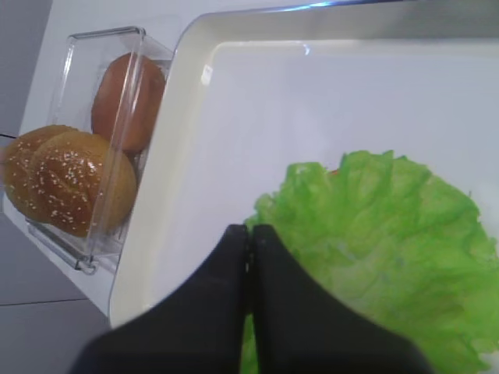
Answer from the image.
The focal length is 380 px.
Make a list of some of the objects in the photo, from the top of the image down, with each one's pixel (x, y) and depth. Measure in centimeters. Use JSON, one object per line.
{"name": "clear plastic container", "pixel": [89, 55], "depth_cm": 38.9}
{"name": "brown bread roll", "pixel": [151, 83], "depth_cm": 32.9}
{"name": "white tray", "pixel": [248, 97], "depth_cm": 27.4}
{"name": "sesame bread bun", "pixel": [18, 155], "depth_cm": 35.5}
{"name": "sesame bread bun", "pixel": [66, 174], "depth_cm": 31.8}

